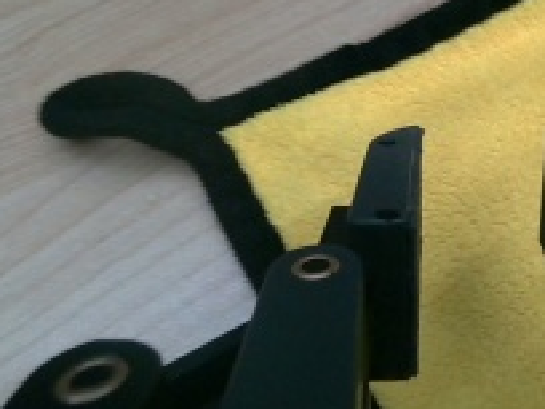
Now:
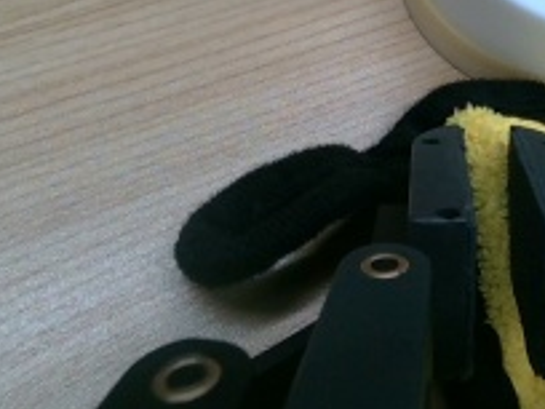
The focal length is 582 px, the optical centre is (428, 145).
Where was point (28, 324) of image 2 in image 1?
[213, 59]
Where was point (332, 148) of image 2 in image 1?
moved
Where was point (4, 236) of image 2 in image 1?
[195, 24]
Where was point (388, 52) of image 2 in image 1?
out of view
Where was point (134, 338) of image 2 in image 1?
[267, 61]
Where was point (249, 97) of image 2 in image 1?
out of view
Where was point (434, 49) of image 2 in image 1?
out of view
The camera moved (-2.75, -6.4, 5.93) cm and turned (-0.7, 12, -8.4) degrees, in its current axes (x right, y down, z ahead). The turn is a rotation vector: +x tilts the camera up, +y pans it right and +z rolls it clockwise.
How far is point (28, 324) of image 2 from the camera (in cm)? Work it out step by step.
Same point in image 1: (213, 59)
Lens distortion: small
With the camera's turn undone = (213, 59) rotated by (0.7, -12, 8.4) degrees = (78, -1)
Shift in y = -1 - 324 = -325 px
Pixels from centre = -1 - 145 = -146 px
Depth = (focal length * move down - pixels from centre * move ahead) / shift = (582 * (-6.4) - (-146) * 5.93) / (-325) = (-3724.8 - (-865.78)) / (-325) = -2859.02 / (-325) = 8.8 cm
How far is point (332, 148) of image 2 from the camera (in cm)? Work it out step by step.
Same point in image 1: it moved, so can't triangulate
Depth by eye: about 10.2 cm
